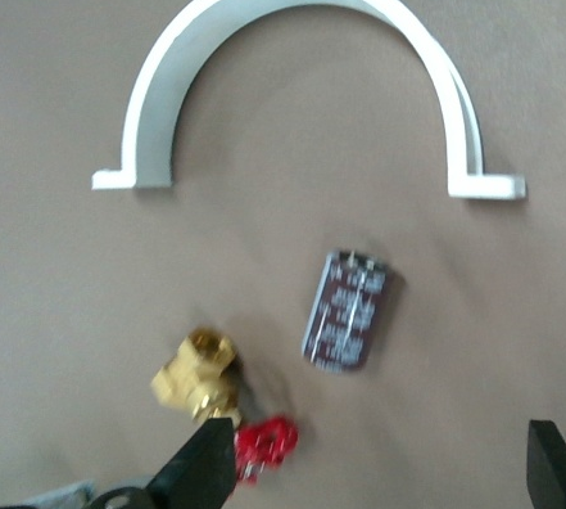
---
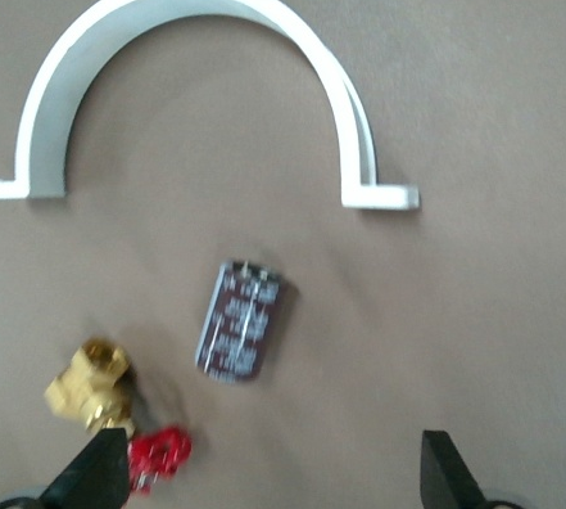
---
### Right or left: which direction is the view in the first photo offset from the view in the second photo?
left

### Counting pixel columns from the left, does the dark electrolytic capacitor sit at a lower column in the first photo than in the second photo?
no

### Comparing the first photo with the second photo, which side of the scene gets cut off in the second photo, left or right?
left

